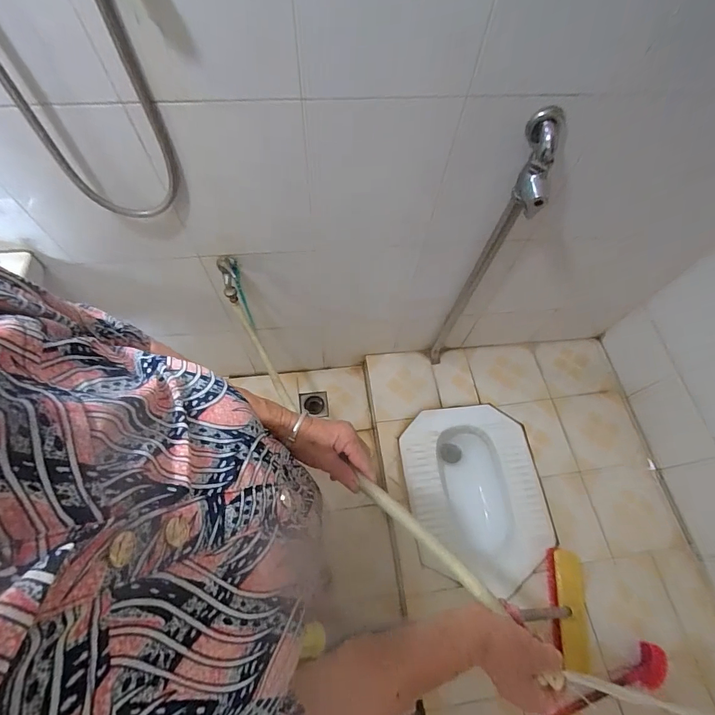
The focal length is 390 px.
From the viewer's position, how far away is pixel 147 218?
0.713 meters

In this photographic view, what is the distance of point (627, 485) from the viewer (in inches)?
52.16

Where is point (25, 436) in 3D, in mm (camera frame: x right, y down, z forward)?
(-130, 31, 151)

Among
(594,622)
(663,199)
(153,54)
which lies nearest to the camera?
(153,54)

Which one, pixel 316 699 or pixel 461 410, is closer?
pixel 316 699

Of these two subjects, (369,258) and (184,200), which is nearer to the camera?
(184,200)

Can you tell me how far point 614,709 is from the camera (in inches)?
41.57

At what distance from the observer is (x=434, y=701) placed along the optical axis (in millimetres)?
986

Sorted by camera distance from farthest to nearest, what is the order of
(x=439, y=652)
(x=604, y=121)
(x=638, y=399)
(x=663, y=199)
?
(x=638, y=399)
(x=663, y=199)
(x=604, y=121)
(x=439, y=652)

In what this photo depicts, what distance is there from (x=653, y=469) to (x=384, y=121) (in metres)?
1.415

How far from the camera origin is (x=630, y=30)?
57.7cm

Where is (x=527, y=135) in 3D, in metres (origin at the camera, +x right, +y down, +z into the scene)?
(0.337, -0.440, 0.768)

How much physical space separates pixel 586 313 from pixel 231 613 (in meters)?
1.457

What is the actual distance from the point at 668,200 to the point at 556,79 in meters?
0.591

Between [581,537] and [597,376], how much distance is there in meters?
0.604

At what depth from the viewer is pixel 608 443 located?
1392 mm

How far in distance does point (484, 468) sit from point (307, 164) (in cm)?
115.0

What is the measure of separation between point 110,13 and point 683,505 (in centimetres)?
178.2

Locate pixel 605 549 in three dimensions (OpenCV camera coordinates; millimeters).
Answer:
(807, 625, 1261)

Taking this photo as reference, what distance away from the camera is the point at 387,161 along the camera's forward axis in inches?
31.18

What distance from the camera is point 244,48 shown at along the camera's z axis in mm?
601

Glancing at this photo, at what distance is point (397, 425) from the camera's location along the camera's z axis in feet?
4.357
